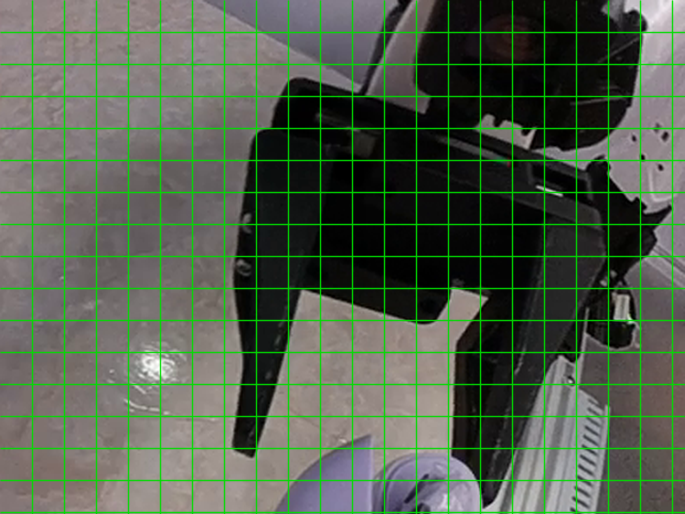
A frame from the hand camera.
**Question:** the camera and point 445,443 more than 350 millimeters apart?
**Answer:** yes

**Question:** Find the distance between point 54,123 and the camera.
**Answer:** 490 millimeters

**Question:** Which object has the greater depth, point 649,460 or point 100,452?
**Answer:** point 649,460

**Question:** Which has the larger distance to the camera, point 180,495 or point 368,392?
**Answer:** point 368,392

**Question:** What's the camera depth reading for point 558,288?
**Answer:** 155 millimeters

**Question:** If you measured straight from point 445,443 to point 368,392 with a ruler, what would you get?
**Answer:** 69 millimeters

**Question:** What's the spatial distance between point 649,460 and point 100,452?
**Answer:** 464 millimeters

